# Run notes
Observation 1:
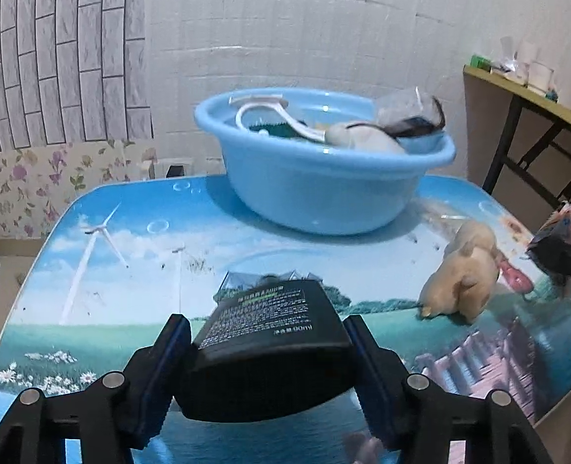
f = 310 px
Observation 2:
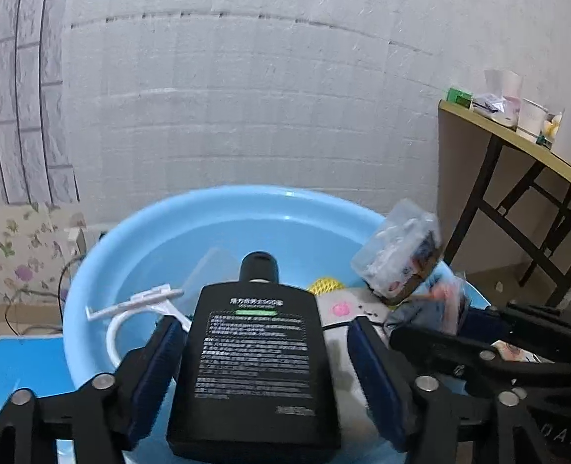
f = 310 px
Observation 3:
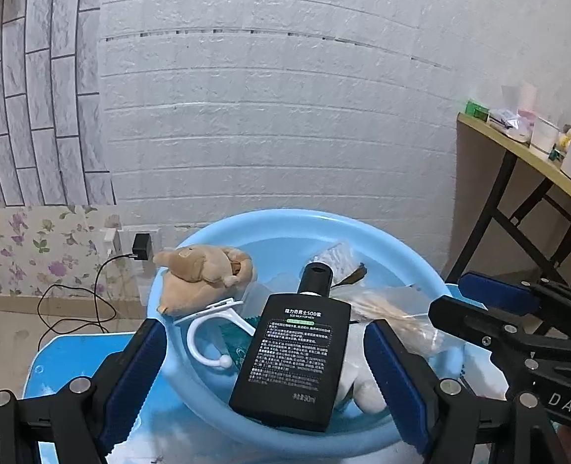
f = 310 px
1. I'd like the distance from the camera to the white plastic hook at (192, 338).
The depth is 205 mm.
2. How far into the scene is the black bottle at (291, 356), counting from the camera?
Roughly 172 mm from the viewpoint.
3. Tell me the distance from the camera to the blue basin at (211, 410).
143 mm from the camera.
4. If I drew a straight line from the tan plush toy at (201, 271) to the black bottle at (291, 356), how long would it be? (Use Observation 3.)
Straight line: 84 mm.
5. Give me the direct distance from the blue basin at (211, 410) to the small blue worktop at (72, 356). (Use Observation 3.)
Looks like 204 mm.
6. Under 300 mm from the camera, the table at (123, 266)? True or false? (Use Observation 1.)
True.
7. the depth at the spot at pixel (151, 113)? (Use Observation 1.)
It's about 712 mm away.
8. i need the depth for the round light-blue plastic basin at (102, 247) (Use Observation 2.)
About 175 mm.
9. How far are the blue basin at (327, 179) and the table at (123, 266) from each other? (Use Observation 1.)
Looks like 173 mm.
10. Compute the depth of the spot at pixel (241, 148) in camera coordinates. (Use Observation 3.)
664 mm from the camera.
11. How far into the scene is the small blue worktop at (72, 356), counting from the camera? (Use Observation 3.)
Approximately 238 mm.
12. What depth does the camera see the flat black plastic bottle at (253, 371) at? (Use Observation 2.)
I'd estimate 102 mm.
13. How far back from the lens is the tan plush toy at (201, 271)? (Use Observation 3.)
Around 203 mm.
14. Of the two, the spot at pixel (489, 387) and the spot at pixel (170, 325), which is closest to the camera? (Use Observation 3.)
The spot at pixel (170, 325).
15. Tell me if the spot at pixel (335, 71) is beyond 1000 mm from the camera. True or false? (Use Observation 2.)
False.
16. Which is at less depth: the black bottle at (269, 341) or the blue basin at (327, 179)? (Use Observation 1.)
The black bottle is nearer.
